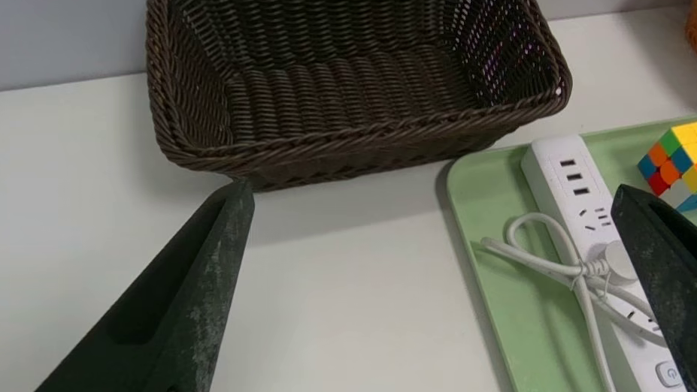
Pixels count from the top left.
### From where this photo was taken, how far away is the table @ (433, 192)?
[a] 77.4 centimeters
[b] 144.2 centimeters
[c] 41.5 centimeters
c

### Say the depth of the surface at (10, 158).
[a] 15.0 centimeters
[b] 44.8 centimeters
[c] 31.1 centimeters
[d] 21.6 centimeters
b

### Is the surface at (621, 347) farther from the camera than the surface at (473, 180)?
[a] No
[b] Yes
a

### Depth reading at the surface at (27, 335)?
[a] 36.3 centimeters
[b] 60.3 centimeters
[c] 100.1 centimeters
a

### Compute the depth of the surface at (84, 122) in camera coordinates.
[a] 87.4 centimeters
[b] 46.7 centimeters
b

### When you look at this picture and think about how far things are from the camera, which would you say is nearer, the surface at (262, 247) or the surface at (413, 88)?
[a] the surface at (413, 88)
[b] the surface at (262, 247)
b

